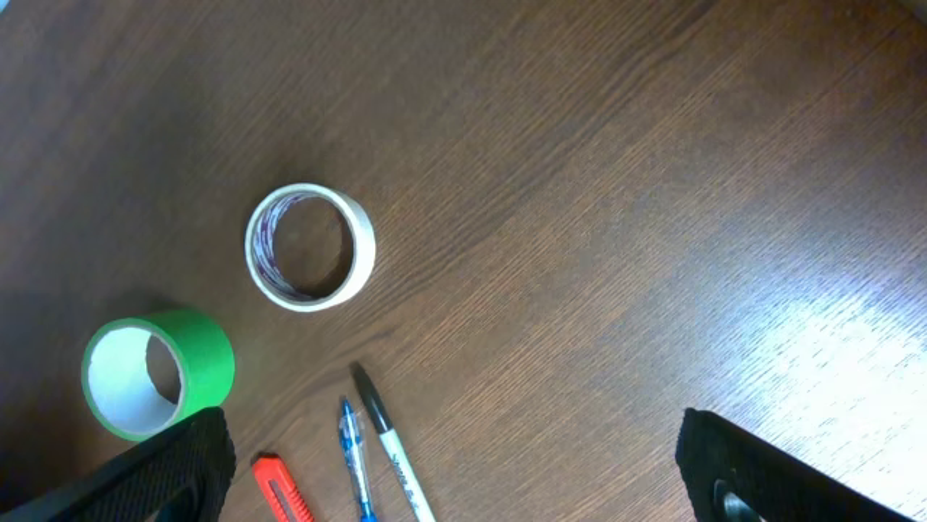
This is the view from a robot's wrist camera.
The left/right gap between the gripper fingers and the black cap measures 6.6 centimeters left.
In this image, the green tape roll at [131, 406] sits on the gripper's left.
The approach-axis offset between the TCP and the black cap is 19.8 centimeters.
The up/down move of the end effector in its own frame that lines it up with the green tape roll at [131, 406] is 18.0 centimeters down.
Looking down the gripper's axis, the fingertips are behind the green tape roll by 20.4 centimeters.
